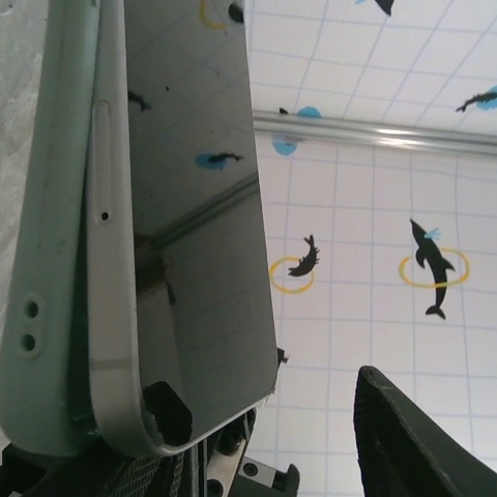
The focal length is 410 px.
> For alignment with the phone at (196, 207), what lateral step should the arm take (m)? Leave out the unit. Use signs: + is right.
-0.018
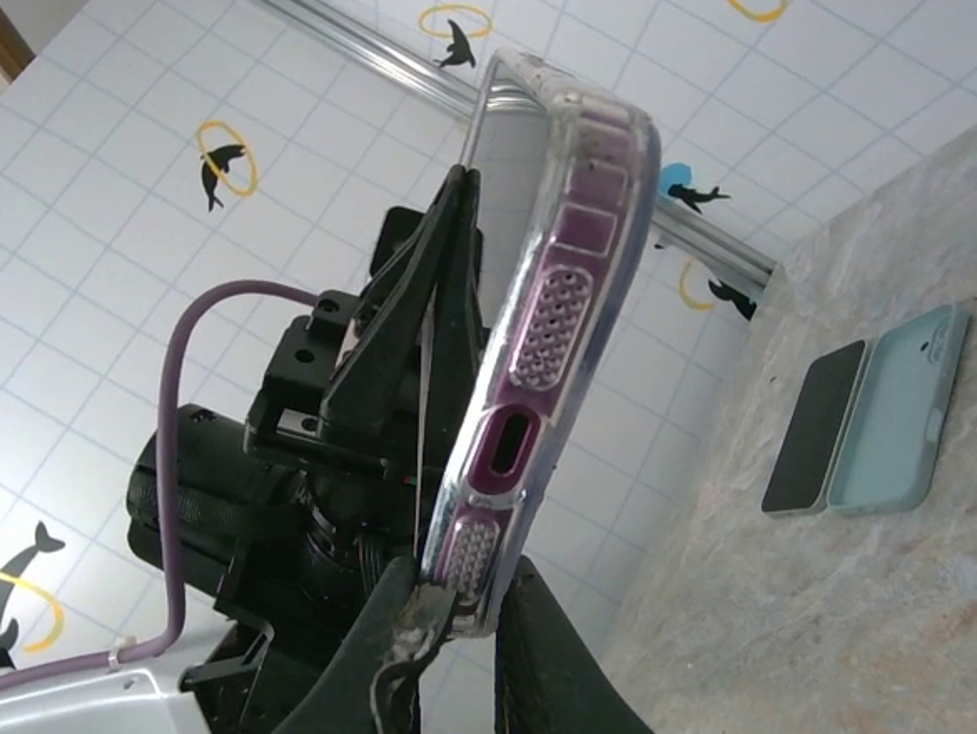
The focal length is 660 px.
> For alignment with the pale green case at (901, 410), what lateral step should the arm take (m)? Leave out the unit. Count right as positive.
0.292
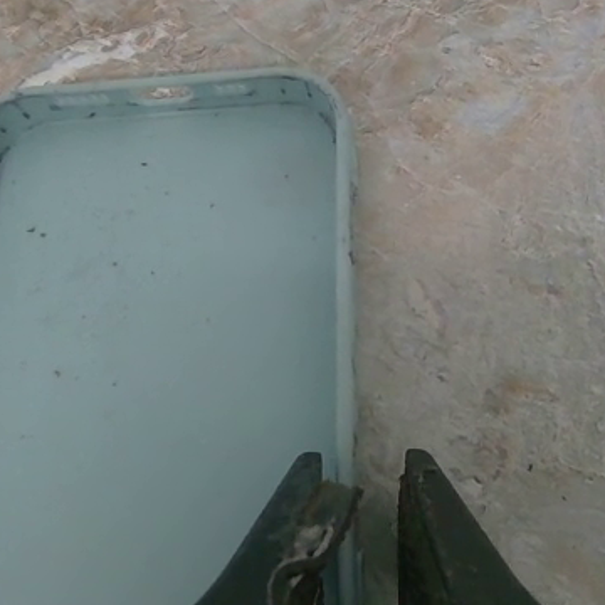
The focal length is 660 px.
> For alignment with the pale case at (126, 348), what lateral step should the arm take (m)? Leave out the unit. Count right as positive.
-0.041
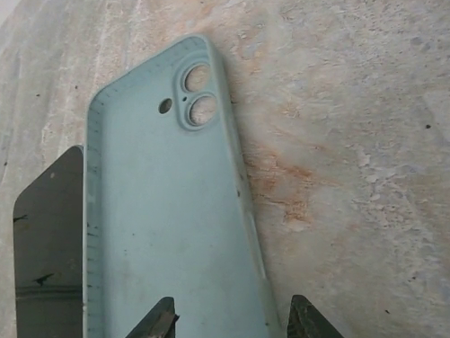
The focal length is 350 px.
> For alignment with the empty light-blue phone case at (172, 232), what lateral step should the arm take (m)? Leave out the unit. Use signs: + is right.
-0.024
